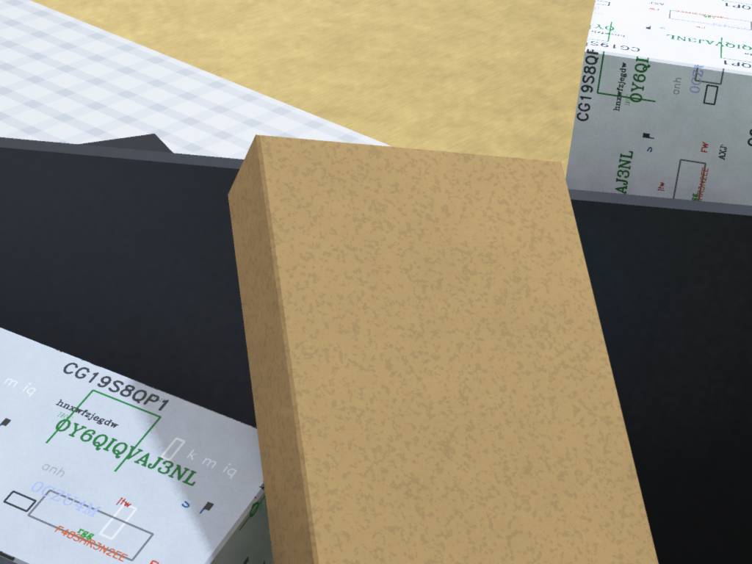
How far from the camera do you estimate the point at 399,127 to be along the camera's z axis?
3.011 meters

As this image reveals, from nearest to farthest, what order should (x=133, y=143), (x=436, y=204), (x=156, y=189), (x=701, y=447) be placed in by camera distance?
(x=436, y=204), (x=156, y=189), (x=701, y=447), (x=133, y=143)

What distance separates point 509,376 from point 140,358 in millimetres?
186

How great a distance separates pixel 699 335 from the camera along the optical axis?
582 mm

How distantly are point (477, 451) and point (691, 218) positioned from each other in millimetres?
165

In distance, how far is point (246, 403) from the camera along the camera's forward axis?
0.600m

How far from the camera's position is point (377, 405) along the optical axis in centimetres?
42.4

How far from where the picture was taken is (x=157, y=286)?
0.580m

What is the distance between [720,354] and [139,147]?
280mm

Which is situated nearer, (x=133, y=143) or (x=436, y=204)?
(x=436, y=204)

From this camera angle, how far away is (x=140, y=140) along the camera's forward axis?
761 mm

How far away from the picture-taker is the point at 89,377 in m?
0.463

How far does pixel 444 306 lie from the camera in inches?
17.59

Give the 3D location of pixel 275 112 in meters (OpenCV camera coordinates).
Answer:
(-0.056, -0.094, 1.015)

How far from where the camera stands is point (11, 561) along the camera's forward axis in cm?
42.1

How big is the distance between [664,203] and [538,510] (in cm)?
16.8

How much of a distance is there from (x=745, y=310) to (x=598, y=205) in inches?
2.38

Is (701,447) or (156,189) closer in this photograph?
(156,189)

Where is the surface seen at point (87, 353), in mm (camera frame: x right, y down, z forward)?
(-93, 23, 593)

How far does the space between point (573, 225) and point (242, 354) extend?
154 millimetres

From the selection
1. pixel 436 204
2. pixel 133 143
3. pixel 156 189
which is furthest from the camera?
pixel 133 143

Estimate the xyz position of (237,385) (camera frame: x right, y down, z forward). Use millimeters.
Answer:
(-45, 34, 597)
